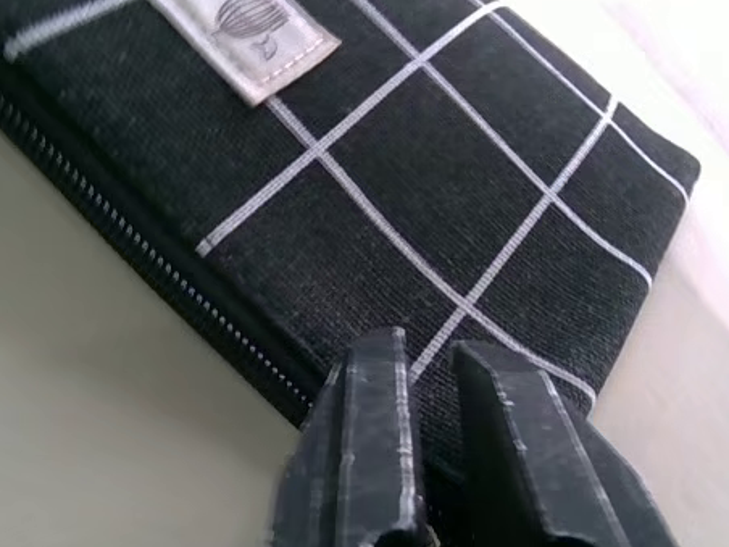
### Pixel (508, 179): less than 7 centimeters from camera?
No

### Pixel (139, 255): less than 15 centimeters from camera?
Yes

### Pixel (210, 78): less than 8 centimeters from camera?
No

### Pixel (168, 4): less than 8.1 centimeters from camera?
No

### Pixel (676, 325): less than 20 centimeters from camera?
Yes

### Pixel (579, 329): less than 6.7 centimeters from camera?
No

